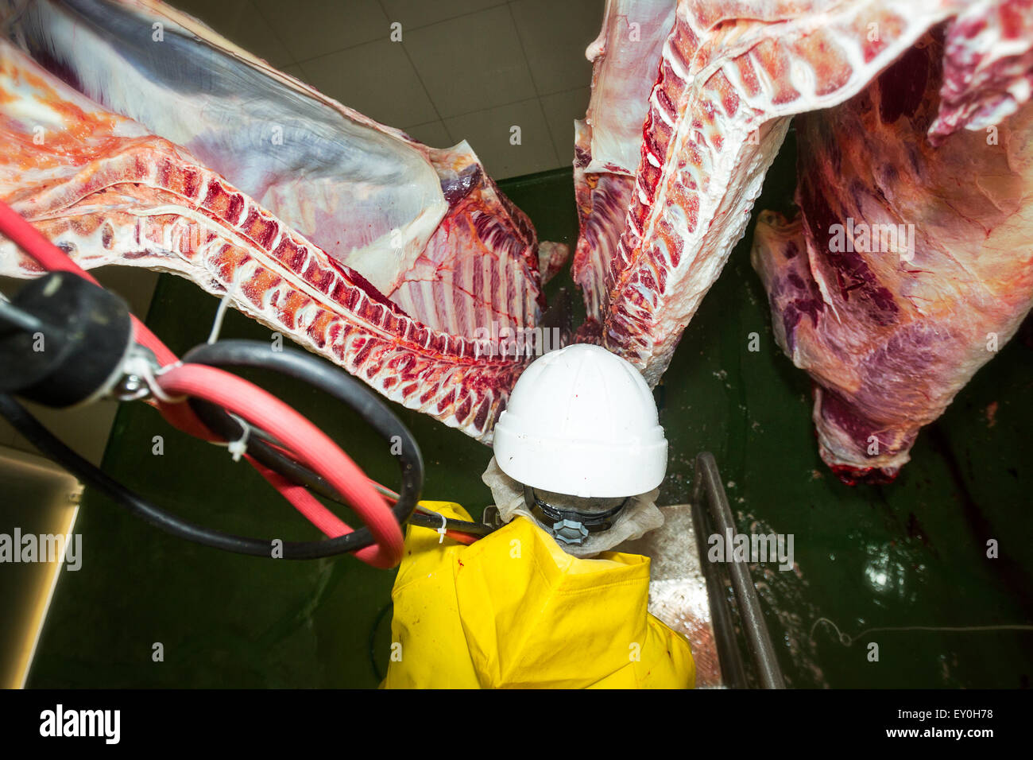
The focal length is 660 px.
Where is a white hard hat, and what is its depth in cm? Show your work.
Position in the image: (582, 426)
Endpoints: (506, 408), (665, 449)
Size in pixels = √((665 − 506)² + (449 − 408)²) = 164 px
True size ≈ 25.2 cm
Distance = focal length × true size / size in pixels = 660 × 25.2 / 164 = 101.4 cm
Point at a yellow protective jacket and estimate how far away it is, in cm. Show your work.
Position in the image: (527, 616)
Endpoints: (393, 595), (688, 644)
Size in pixels = √((688 − 393)² + (644 − 595)²) = 299 px
True size ≈ 41.6 cm
Distance = focal length × true size / size in pixels = 660 × 41.6 / 299 = 91.8 cm
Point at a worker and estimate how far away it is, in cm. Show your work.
Position in the image: (547, 546)
Endpoints: (492, 686), (622, 360)
Size in pixels = √((622 − 492)² + (686 − 360)²) = 351 px
True size ≈ 51.6 cm
Distance = focal length × true size / size in pixels = 660 × 51.6 / 351 = 97.0 cm
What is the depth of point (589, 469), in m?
0.97
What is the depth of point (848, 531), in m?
1.43
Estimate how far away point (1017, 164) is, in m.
0.81
